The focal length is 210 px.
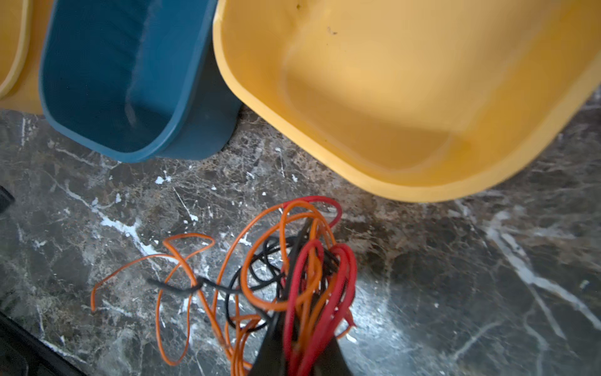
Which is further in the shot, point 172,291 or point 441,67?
point 172,291

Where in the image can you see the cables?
(294,286)

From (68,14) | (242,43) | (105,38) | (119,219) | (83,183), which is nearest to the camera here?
(242,43)

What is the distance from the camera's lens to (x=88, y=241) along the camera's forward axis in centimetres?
24.2

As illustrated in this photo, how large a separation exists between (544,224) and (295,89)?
0.175 m

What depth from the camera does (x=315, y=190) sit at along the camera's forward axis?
0.161m

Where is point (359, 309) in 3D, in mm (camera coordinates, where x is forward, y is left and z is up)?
(147, -42, -81)

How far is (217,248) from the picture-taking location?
0.611 ft

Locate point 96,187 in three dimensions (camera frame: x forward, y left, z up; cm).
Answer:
(24.2, 23.5, -0.1)

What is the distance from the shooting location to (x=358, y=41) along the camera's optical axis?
153mm

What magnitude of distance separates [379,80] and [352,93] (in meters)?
0.020

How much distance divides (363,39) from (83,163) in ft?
1.081

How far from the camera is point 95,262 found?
0.237 metres

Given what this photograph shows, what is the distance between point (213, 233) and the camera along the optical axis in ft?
0.619

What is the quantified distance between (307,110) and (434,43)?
0.299 feet

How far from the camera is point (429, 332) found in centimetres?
13.4

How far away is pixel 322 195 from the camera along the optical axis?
0.159 metres

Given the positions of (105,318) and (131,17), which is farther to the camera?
(105,318)
